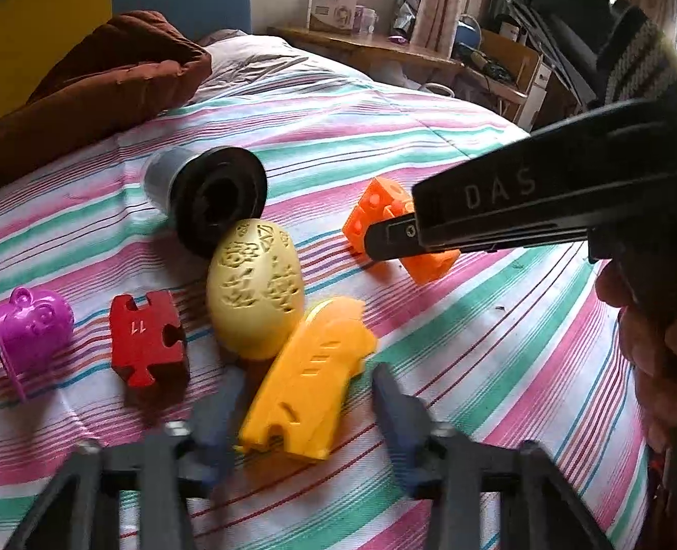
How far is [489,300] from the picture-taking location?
0.17 metres

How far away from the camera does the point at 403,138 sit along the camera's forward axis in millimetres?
298

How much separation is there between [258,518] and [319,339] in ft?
0.23

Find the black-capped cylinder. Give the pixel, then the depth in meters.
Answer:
(209,194), 0.133 meters

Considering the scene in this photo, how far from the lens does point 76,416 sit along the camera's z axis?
85mm

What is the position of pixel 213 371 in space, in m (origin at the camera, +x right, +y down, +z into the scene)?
(-0.051, 0.040, 0.117)

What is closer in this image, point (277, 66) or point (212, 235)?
point (212, 235)

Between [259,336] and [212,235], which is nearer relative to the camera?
[259,336]

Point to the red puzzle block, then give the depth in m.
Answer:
(147, 337), 0.106 m

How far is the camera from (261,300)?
0.11 metres

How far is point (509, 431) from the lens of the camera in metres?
0.12

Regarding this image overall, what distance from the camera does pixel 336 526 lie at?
8.5 cm

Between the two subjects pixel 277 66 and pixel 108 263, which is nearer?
pixel 108 263

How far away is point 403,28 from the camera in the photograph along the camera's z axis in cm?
105.6

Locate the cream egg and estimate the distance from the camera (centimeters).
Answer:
[255,296], 11.4 centimeters

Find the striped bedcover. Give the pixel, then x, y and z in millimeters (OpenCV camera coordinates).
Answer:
[469,337], at (69, 32, 152)

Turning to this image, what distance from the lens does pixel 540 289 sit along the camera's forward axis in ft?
0.62

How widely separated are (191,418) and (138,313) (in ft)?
0.20

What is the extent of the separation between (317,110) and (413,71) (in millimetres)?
811

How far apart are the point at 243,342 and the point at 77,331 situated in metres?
0.09

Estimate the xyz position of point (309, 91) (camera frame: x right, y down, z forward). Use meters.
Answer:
(-0.032, -0.238, 0.357)
